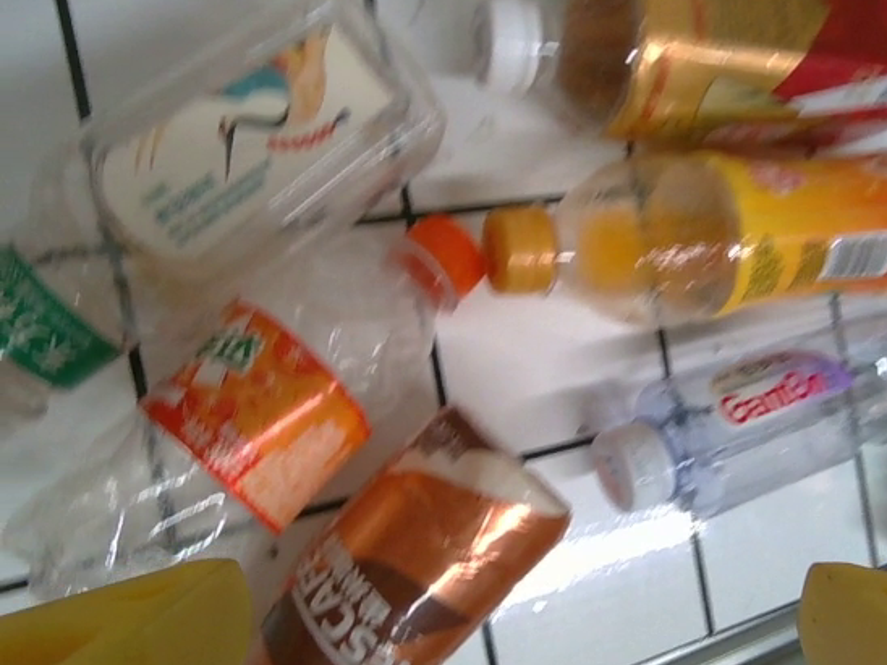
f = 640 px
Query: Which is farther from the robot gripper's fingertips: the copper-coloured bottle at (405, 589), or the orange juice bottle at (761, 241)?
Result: orange juice bottle
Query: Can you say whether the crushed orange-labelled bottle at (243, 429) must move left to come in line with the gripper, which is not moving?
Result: No.
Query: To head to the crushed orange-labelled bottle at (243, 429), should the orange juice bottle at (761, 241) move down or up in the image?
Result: down
